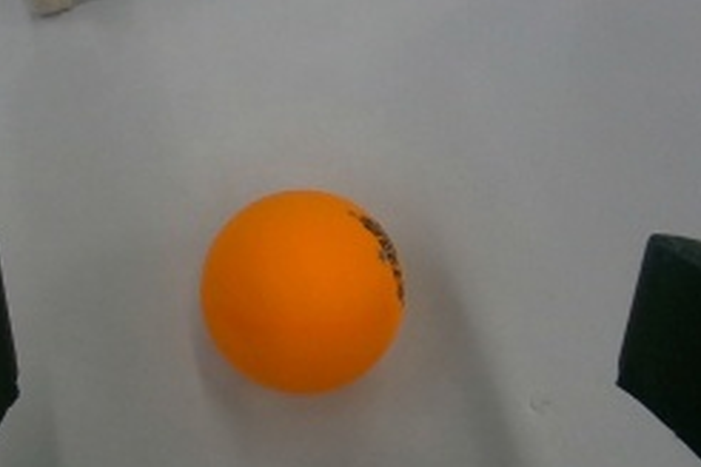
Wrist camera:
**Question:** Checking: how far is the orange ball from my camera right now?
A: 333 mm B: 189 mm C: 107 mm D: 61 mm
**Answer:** C

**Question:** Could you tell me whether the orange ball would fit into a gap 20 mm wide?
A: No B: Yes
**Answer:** A

